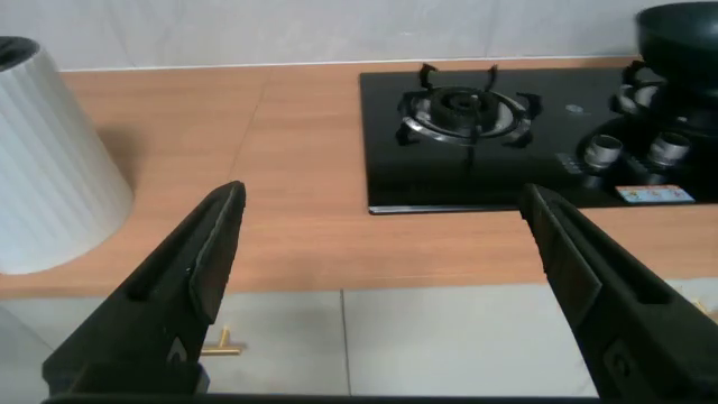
[request] I want to know how far the point at (193, 53) is from the camera. [mm] A rough figure will do. Spell it out.
[reply] Eight hundred six millimetres
[request] quick q: the point at (530, 157) farther from cam than the point at (145, 63)?
[reply] No
[request] Give me the range from the camera to the point at (405, 220). [mm] A rough figure will do. Spell it out.
[reply] Four hundred twenty-eight millimetres
[request] which is nearer, the point at (81, 260) or the point at (542, 112)
[reply] The point at (81, 260)
[request] Determine whether the point at (79, 235) is positioned at a distance of less than 200 millimetres from the camera.
[reply] No
